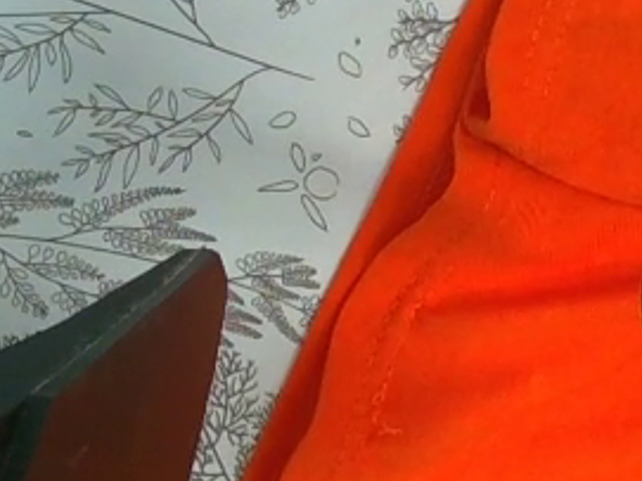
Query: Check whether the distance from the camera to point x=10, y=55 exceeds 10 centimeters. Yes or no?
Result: Yes.
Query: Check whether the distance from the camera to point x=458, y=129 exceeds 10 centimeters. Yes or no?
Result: Yes.
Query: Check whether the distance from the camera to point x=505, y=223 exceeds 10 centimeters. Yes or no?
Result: Yes.
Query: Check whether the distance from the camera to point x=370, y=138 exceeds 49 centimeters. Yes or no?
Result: No.
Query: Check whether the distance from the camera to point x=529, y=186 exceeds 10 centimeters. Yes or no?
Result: Yes.
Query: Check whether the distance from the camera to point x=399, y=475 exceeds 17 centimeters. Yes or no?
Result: Yes.
